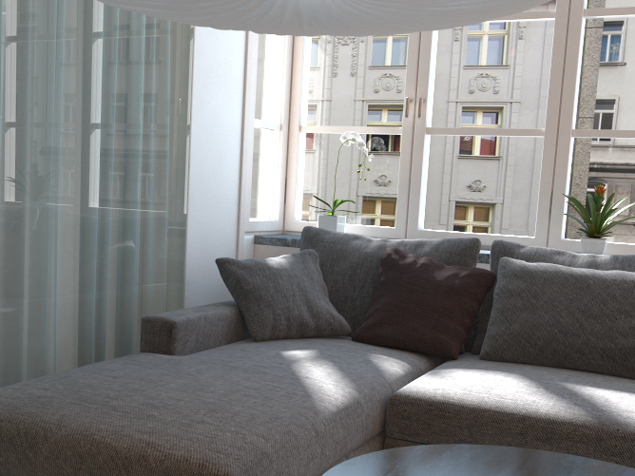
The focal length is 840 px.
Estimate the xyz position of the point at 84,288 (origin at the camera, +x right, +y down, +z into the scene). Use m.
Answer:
(-0.87, 0.19, 3.08)

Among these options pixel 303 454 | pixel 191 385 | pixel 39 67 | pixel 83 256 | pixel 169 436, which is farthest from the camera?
pixel 83 256

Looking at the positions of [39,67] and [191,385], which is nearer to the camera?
[191,385]

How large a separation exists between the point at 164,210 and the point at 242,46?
3.21 ft

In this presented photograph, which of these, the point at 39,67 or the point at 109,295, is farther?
the point at 109,295

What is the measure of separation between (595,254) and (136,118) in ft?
6.65

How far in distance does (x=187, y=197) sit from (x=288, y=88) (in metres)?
1.09

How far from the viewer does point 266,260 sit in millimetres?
3570

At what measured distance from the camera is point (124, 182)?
326cm

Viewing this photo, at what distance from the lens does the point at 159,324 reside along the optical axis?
3024 millimetres

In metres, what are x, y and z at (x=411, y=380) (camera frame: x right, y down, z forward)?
(0.34, 0.52, 3.03)

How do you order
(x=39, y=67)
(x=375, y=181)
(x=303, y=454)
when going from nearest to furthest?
(x=303, y=454)
(x=39, y=67)
(x=375, y=181)

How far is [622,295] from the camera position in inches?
123

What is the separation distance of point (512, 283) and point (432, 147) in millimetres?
59965

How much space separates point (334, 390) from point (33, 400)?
90cm

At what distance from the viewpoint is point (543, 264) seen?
331 cm

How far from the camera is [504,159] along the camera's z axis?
59.9 metres

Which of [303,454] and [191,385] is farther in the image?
[191,385]

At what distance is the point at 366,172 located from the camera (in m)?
64.6

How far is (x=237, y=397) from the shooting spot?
7.82 ft

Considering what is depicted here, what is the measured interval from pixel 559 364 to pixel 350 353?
0.77 metres

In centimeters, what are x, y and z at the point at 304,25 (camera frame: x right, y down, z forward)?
(-3, -53, 216)

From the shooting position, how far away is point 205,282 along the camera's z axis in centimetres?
387
